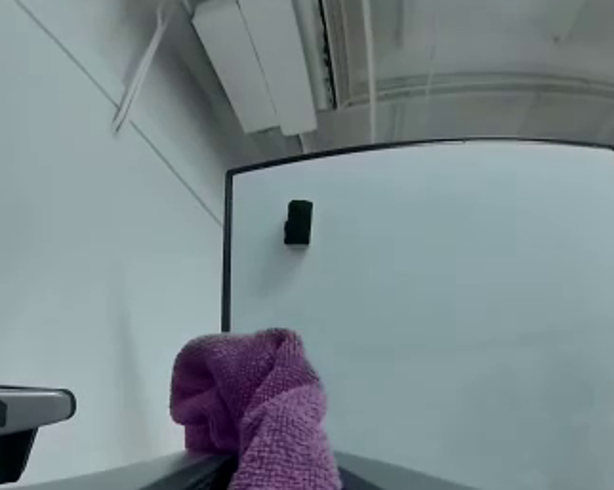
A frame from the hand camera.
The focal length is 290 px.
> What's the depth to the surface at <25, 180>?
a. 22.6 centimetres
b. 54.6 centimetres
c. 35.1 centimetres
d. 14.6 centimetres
b. 54.6 centimetres
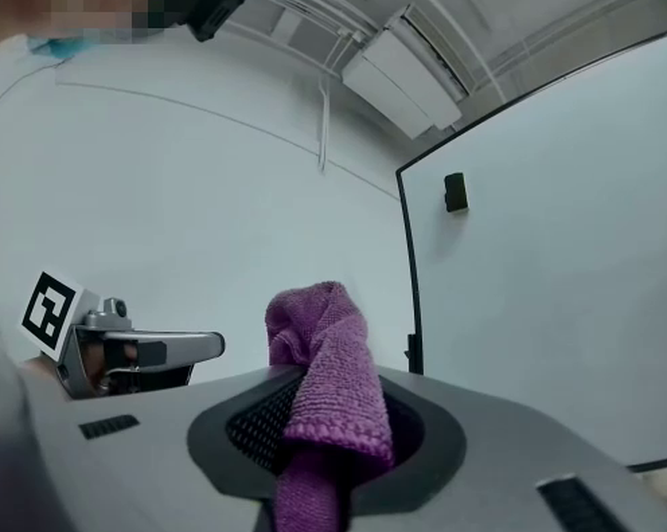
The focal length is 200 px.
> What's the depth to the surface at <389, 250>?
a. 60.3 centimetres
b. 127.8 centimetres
b. 127.8 centimetres
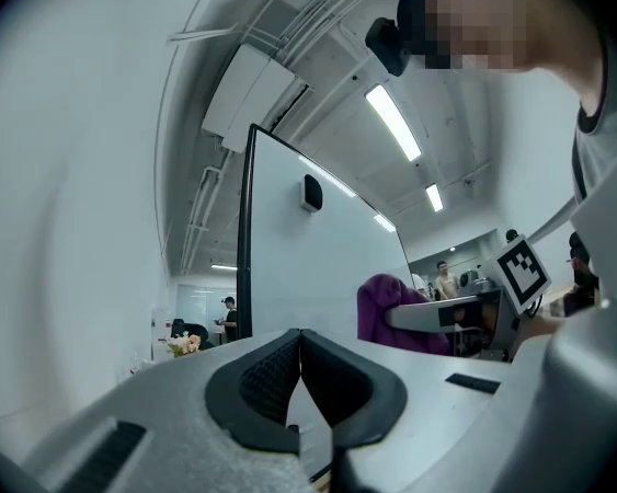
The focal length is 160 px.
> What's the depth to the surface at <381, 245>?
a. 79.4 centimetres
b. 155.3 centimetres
a. 79.4 centimetres
